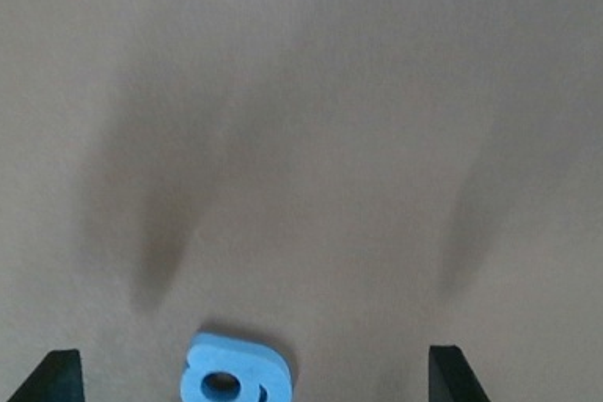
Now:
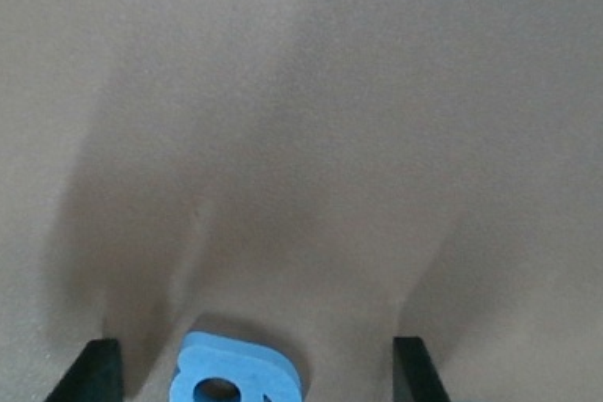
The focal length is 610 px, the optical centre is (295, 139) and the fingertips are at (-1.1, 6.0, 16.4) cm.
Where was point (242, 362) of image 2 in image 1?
[241, 358]
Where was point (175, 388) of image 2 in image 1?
[185, 381]
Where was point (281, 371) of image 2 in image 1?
[274, 365]
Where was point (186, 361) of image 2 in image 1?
[194, 358]
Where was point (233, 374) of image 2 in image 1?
[233, 368]
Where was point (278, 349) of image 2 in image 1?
[271, 346]
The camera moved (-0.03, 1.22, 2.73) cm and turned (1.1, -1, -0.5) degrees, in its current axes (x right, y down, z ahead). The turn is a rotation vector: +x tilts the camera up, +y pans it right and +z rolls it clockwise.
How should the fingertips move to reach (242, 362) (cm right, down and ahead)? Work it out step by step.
Same point in image 1: (241, 358)
Lens distortion: small
Corrected for the turn = (241, 358) rotated by (-1.1, 1, 0.5) degrees = (249, 371)
Disparity in y = 371 − 362 = 9 px, too small to triangulate
Depth ≈ 14.8 cm
Right of the camera = (x − centre x) × depth / focal length = (242 − 295) × 14.8 / 610 = -1.3 cm
Down from the camera = (y − centre y) × depth / focal length = (362 − 139) × 14.8 / 610 = 5.4 cm
Offset = (right, down, depth) − fingertips = (-1.3, 5.4, 14.8) − (-1.1, 6.0, 16.4) = (-0.2, -0.6, -1.6) cm
Between the fingers? yes
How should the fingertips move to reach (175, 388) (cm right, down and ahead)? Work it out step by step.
Same point in image 1: (185, 381)
Lens distortion: small
Corrected for the turn = (185, 381) rotated by (-1.1, 1, 0.5) degrees = (193, 393)
Disparity in x = 193 − 175 = 18 px
Pixels from centre = 193 − 295 = -102 px
Depth = (focal length × move right − pixels from centre × move ahead) / disparity = (610 × (-0.03) − (-102) × 2.73) / 18 = (-18.3 − (-278.46)) / 18 = 260.16 / 18 = 14.5 cm
Right of the camera = (x − centre x) × depth / focal length = (175 − 295) × 14.5 / 610 = -2.9 cm
Down from the camera = (y − centre y) × depth / focal length = (388 − 139) × 14.5 / 610 = 5.9 cm
Offset = (right, down, depth) − fingertips = (-2.9, 5.9, 14.5) − (-1.1, 6.0, 16.4) = (-1.8, -0.1, -1.9) cm
Between the fingers? yes
